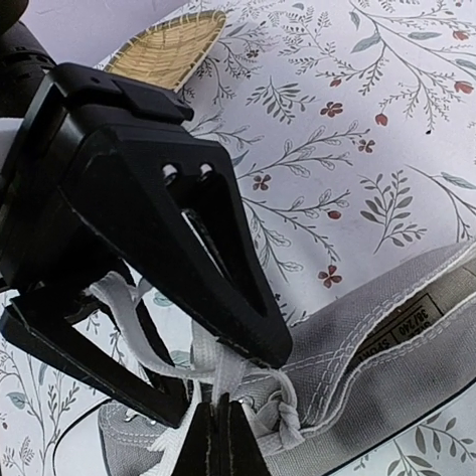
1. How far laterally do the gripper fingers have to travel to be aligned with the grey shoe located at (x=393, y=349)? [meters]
right: 0.066 meters
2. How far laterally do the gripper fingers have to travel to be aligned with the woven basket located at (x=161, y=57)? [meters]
left: 0.065 meters
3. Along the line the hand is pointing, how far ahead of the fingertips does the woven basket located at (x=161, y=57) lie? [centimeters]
36.7 centimeters
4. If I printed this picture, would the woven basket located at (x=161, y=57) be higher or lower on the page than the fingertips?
higher
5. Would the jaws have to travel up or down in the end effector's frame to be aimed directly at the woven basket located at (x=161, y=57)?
up
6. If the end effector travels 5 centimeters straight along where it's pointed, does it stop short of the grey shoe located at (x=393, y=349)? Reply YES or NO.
NO
